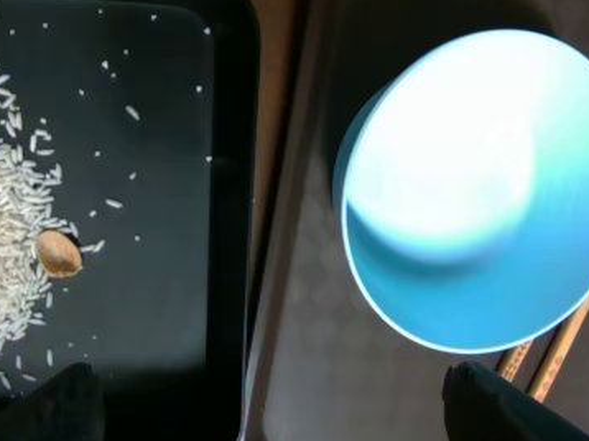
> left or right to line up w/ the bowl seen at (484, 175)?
right
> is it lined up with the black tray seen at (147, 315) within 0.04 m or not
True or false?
false
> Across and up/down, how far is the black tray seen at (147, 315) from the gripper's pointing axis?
left 0.051 m, down 0.068 m
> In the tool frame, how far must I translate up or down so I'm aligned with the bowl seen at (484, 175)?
down 0.022 m
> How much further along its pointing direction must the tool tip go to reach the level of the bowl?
approximately 0.149 m
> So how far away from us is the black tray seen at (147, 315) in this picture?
approximately 0.222 m
